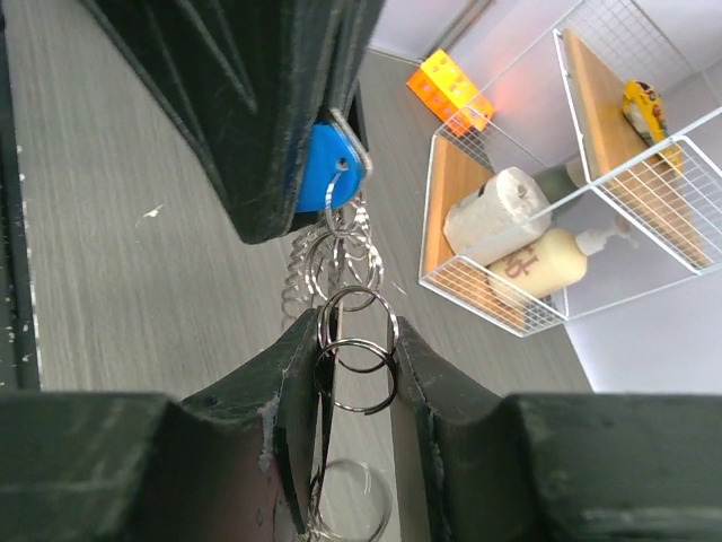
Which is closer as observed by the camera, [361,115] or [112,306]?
[112,306]

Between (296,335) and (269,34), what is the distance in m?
0.073

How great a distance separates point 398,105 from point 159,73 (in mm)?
664

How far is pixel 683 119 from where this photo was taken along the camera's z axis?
59.8 centimetres

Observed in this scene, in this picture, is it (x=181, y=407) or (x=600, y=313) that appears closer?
(x=181, y=407)

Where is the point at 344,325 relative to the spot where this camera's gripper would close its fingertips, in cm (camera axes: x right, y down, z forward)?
(-1.7, 4.3, 33.9)

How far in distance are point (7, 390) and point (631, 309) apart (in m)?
0.753

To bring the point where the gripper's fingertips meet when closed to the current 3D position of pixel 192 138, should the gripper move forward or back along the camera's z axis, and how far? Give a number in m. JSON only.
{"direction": "back", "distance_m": 0.033}

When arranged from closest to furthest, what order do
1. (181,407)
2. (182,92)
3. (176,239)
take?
(181,407) < (182,92) < (176,239)

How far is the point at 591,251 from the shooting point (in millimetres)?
552

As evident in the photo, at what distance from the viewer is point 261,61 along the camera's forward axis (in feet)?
0.324

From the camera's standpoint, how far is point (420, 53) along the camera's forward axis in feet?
2.950

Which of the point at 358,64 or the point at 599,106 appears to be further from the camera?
the point at 599,106

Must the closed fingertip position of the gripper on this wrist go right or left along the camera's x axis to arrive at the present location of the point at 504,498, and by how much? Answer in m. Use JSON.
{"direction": "right", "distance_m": 0.016}

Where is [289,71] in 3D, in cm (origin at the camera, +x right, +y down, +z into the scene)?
(-1.6, -4.3, 9.6)

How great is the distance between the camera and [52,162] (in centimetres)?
38.9

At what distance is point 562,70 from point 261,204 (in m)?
0.526

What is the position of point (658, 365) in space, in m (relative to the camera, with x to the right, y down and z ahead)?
(0.436, 0.140, 0.645)

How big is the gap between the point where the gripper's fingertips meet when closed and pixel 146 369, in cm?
28.3

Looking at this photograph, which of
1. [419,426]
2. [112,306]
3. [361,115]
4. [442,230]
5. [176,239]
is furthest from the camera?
[442,230]

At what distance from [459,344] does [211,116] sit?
1.670ft

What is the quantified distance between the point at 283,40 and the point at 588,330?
2.471 feet

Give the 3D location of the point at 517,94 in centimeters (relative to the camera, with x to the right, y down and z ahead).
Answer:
(27.9, -31.8, 79.2)

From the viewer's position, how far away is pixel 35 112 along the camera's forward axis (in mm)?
399

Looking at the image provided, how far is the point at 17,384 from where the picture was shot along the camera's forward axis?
313 millimetres

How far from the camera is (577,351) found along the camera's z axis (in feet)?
2.349

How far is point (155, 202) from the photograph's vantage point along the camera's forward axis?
0.426m
